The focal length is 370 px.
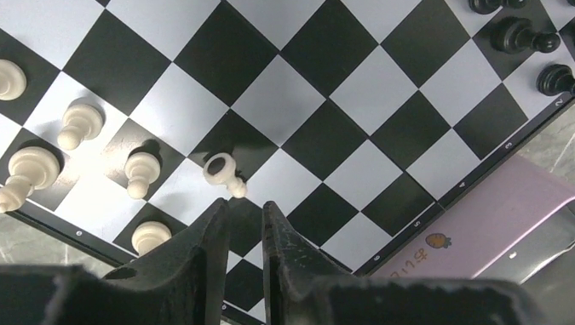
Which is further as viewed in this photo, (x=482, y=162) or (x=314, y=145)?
(x=482, y=162)

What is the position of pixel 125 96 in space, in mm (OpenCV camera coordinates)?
(-69, -28, 152)

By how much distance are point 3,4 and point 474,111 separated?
213mm

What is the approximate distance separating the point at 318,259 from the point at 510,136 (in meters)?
0.168

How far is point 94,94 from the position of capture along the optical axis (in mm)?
149

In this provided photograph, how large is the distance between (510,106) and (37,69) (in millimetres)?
222

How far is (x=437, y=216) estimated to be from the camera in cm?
22.3

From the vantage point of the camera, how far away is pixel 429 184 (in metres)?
0.210

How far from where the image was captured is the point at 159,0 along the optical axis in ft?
0.454

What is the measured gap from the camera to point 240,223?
19.5cm

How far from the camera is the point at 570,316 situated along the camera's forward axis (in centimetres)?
25.7

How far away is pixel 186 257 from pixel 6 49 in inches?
4.67

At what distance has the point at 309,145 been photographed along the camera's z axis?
0.597 ft

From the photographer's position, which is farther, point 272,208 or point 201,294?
point 272,208

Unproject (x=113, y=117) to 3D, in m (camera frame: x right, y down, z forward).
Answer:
(-0.076, -0.020, 0.155)

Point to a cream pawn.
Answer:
(224, 172)

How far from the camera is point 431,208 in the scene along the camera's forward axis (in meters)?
0.218

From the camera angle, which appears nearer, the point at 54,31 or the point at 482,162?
the point at 54,31
